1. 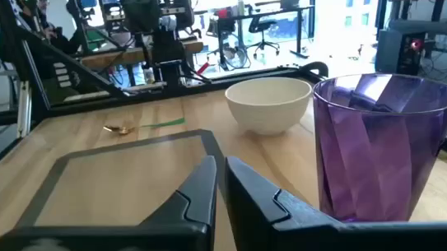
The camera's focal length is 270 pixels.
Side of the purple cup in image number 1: right.
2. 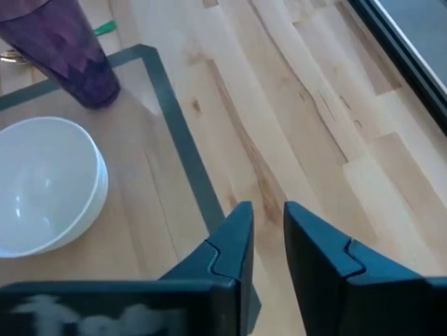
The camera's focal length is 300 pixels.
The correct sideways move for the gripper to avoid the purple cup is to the right.
